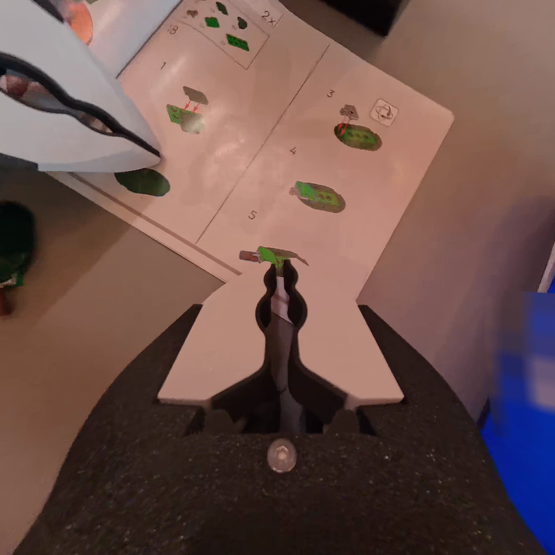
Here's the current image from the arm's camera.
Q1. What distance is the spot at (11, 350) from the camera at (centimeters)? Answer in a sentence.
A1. Looking through the camera, the spot at (11, 350) is about 13.4 centimeters away.

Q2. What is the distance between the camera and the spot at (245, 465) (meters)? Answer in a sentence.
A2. The distance from the camera to the spot at (245, 465) is 0.047 meters.

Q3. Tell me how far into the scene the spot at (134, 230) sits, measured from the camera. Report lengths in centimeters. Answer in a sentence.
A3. From the lens, the spot at (134, 230) is about 14.7 centimeters away.

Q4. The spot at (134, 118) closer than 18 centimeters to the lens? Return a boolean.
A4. true

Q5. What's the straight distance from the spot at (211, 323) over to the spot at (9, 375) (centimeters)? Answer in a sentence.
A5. In the real scene, the spot at (211, 323) and the spot at (9, 375) are separated by 13.1 centimeters, point to point.

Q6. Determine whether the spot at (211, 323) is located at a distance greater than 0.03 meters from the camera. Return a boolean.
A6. true

